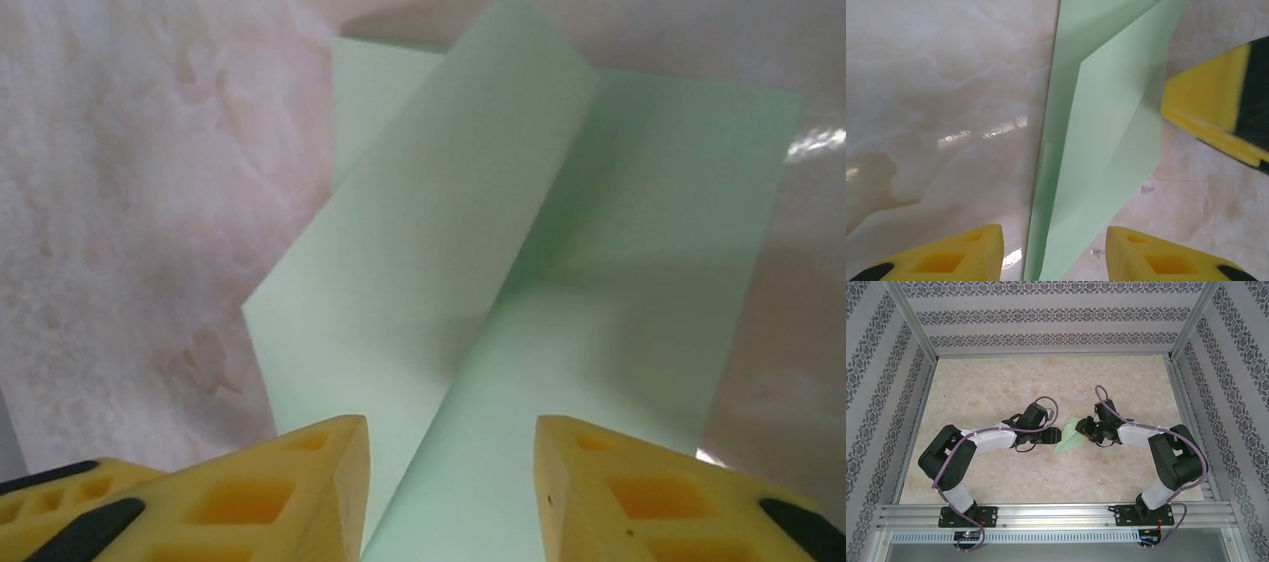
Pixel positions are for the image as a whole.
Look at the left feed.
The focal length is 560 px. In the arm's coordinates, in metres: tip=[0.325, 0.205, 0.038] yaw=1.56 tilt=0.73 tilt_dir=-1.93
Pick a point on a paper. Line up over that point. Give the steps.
Paper: pixel (561, 257)
Spot straight below the gripper: (535, 385)
Gap right in the image ≈ 0.005 m
Gap up in the image ≈ 0.028 m
Image right, in the arm's axes = (cos(yaw), sin(yaw)) = (cos(1.56), sin(1.56)) = (0.011, 1.000)
Image up, in the arm's axes = (-sin(yaw), cos(yaw)) = (-1.000, 0.011)
Move = gap right * image right + gap up * image up = 0.005 * (0.011, 1.000) + 0.028 * (-1.000, 0.011) = (-0.028, 0.005) m
Target = tip + move = (0.325, 0.205) + (-0.028, 0.005) = (0.297, 0.210) m
Distance to move = sqrt((-0.028)^2 + 0.005^2) = 0.028 m
Lined up to begin with (within 0.02 m)? 0.028 >= 0.02, so no
